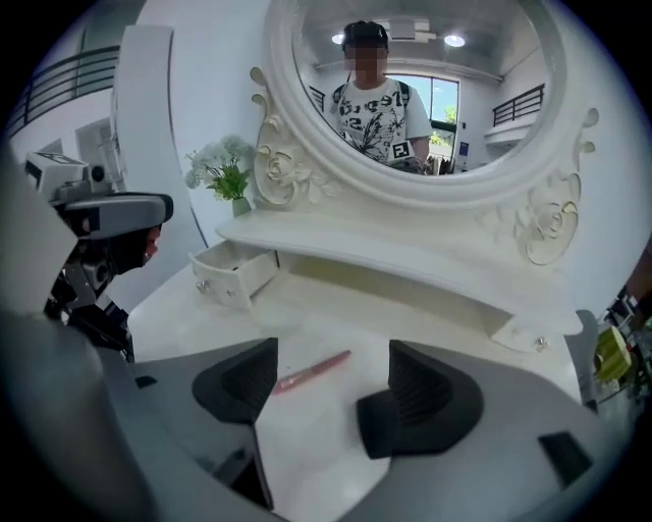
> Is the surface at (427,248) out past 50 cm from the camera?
no
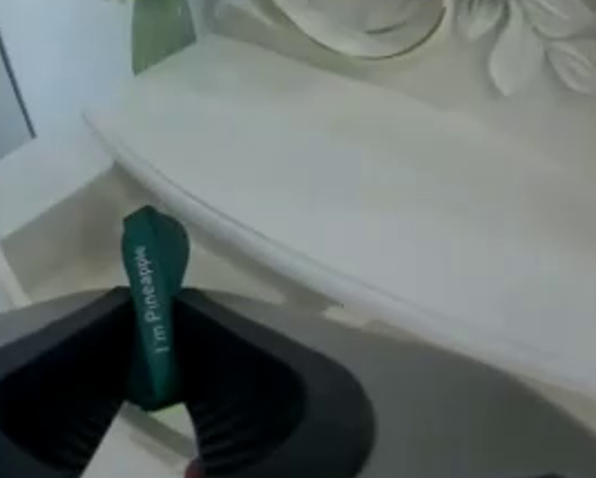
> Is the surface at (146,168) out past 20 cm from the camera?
no
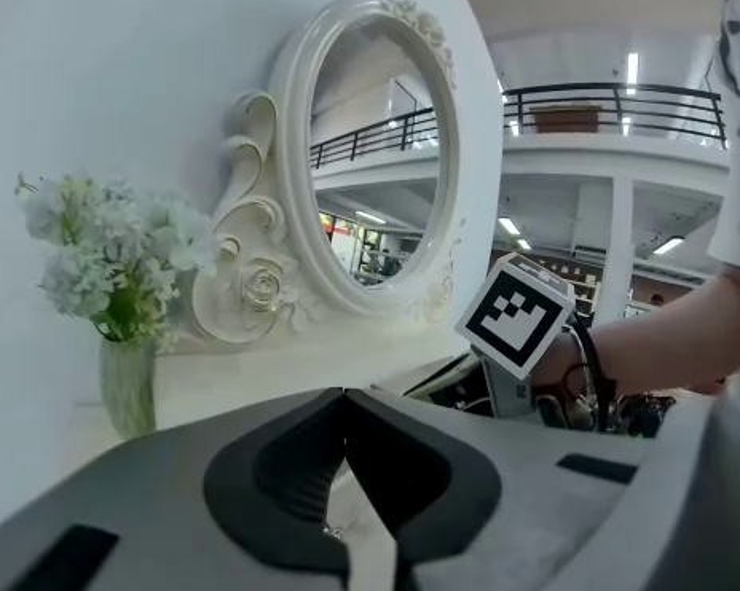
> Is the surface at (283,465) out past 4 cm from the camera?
yes
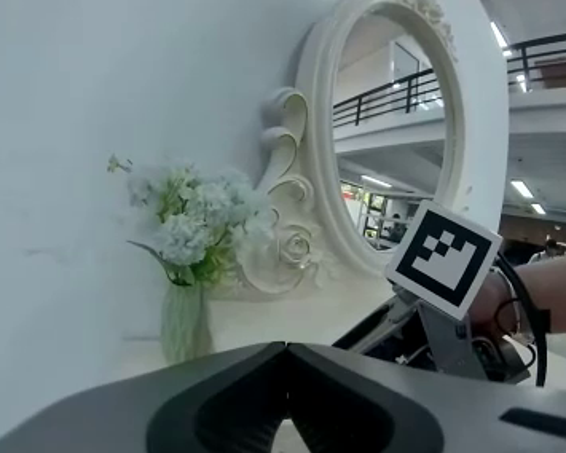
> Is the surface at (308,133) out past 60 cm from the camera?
no
